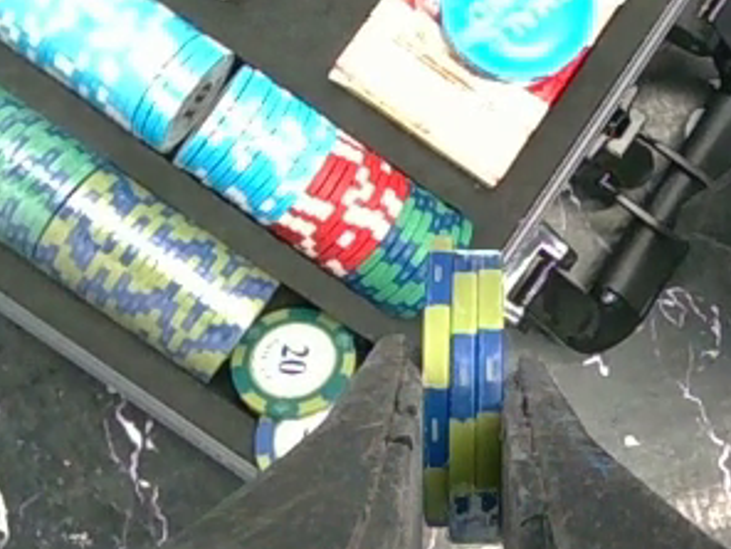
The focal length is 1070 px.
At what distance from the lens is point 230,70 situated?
0.357 metres

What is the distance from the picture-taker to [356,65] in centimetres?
34.6

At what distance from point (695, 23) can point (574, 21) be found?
0.189 feet

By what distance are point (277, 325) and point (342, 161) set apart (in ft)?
0.193

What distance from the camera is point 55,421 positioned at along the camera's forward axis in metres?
0.393

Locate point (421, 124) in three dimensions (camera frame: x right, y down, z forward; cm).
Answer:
(1.9, -4.8, 34.5)

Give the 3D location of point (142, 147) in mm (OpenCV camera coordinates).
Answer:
(-70, -41, 351)

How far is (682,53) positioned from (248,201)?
18.6 centimetres

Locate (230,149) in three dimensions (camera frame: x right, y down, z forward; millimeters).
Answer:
(-41, -39, 336)

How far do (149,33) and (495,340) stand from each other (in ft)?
0.770

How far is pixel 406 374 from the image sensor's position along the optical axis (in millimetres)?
127

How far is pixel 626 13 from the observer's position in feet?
1.175

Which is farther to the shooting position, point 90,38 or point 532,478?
point 90,38

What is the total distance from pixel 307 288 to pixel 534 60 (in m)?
0.103

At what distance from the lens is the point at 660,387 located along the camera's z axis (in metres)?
0.401

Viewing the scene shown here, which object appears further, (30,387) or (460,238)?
(30,387)

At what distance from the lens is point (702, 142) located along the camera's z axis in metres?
0.387

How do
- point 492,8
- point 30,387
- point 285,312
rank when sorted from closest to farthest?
point 492,8, point 285,312, point 30,387

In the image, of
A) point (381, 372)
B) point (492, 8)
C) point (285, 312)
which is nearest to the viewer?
point (381, 372)

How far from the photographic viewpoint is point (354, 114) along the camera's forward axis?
0.352 metres

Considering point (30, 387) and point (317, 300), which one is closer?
point (317, 300)

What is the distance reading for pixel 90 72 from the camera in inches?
13.31

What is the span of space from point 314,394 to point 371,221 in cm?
5.7
